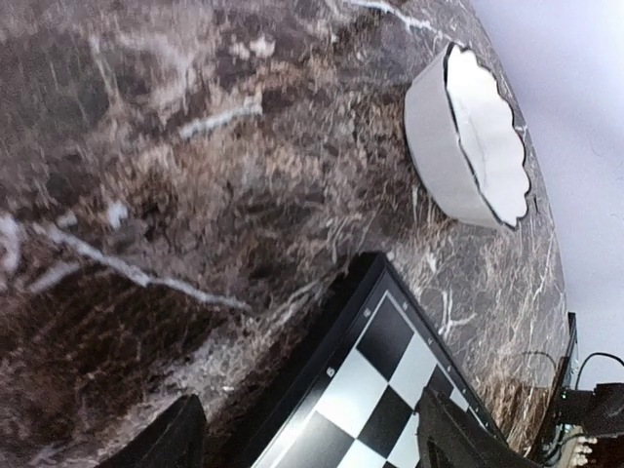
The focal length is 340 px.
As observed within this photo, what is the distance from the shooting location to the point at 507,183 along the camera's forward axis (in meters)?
0.244

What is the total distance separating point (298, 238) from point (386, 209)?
0.211 ft

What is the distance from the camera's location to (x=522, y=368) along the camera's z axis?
30.4 centimetres

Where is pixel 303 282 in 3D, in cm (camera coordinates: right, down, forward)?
(0.0, 2.1, 14.8)

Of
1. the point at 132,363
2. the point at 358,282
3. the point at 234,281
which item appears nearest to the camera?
the point at 132,363

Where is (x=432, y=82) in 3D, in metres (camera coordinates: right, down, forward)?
(0.079, -0.093, 0.180)

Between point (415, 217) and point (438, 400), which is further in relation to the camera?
point (415, 217)

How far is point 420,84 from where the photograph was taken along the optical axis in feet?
0.635

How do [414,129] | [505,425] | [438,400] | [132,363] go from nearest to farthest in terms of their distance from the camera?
1. [438,400]
2. [132,363]
3. [414,129]
4. [505,425]

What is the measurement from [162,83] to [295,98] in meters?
0.067

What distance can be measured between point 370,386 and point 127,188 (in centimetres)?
13.2

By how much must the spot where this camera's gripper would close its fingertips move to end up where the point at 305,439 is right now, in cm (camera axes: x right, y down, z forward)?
(-0.2, 2.9, 2.6)

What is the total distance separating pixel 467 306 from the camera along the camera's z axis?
23.3 cm

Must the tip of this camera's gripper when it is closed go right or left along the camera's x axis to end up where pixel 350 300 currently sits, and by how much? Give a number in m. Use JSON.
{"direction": "right", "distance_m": 0.018}

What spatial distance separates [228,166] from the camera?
0.438 feet

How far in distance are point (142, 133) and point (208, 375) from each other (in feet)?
0.315

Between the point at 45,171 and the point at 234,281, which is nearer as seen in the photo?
the point at 45,171

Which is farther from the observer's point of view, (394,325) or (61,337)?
(394,325)

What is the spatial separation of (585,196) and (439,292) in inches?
19.00

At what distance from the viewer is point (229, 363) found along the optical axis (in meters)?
0.123

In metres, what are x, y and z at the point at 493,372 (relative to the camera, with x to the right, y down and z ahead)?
(0.175, 0.127, 0.256)

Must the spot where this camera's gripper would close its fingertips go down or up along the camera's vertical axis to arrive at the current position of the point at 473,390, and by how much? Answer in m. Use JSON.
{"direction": "down", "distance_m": 0.057}

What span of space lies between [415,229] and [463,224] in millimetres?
68

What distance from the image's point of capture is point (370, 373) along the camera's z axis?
14.3 centimetres

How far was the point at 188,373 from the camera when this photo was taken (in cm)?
11.3

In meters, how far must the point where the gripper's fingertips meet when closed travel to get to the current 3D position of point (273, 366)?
0.044

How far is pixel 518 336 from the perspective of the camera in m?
0.298
